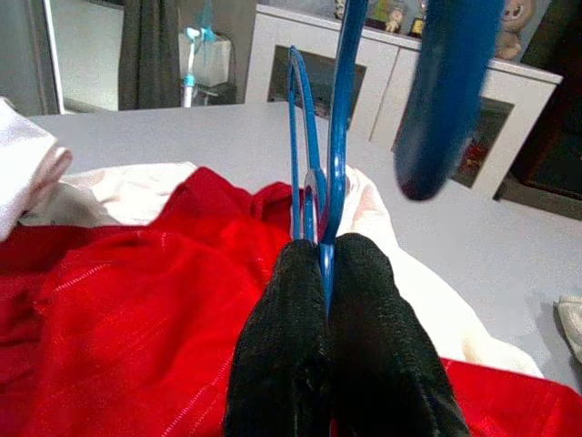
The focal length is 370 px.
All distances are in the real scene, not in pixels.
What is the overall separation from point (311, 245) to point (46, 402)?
0.111 metres

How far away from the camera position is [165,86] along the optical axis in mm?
1352

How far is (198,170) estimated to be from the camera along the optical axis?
1.146 feet

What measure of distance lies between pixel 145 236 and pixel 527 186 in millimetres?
1121

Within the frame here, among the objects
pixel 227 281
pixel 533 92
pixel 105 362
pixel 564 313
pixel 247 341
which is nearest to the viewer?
pixel 247 341

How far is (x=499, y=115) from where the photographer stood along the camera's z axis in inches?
37.48

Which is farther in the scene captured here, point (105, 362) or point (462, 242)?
point (462, 242)

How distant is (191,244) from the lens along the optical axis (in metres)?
0.209

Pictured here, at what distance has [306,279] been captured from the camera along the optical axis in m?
0.074

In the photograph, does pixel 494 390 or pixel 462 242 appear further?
pixel 462 242

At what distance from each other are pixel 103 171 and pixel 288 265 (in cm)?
40.9

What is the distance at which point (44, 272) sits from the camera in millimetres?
249

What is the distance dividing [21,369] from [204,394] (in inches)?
4.44

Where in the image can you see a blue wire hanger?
[338,118]

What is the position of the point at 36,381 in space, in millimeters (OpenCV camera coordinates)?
(-92, 60, 133)

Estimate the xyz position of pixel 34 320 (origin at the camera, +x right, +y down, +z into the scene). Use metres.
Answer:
(-0.147, 0.059, 0.210)

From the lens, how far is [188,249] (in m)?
0.206

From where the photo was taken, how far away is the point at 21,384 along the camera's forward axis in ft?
0.618
